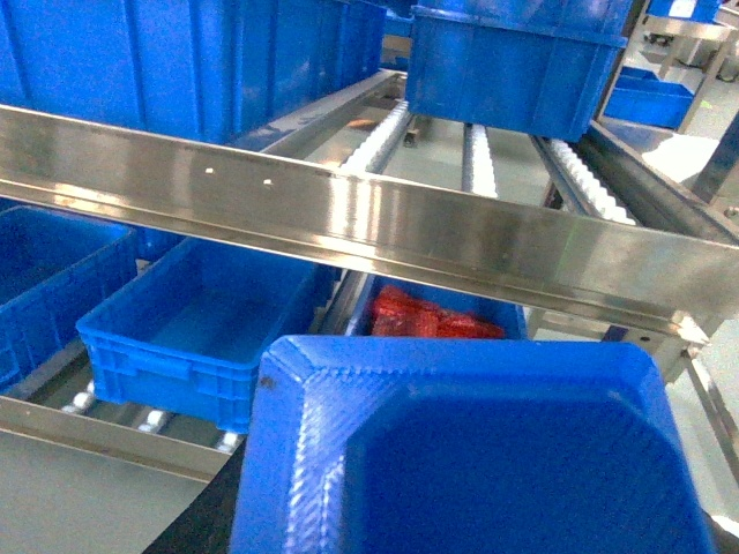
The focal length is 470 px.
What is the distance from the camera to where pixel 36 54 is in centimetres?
46.8

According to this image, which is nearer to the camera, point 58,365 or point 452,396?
point 452,396

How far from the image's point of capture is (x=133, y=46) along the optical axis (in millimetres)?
441

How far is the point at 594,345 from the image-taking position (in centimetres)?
7.6

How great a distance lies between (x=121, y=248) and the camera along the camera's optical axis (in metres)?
1.051

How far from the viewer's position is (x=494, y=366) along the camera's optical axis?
70mm

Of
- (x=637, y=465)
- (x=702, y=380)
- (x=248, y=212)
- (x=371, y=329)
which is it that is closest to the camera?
(x=637, y=465)

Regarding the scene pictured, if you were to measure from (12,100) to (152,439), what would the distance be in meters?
0.540

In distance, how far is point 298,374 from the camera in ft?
0.242

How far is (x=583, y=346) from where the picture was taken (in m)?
0.075

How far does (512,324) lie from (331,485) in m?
0.988

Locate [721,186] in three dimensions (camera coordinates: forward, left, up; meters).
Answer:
(0.489, -0.365, 0.107)

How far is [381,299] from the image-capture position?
106.7cm

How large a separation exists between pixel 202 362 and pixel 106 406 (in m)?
0.288

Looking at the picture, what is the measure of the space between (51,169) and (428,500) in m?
0.545

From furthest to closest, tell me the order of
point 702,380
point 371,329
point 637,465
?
1. point 702,380
2. point 371,329
3. point 637,465

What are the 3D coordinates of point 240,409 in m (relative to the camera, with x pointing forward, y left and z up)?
(0.794, 0.241, -0.213)

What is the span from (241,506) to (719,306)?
49.0cm

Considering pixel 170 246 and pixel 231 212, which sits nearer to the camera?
pixel 231 212

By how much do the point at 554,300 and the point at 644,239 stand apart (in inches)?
3.87

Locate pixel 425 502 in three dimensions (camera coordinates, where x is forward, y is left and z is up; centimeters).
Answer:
(6.1, -0.6, -2.9)

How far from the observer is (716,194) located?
1.624ft

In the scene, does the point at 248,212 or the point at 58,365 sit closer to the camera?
the point at 248,212
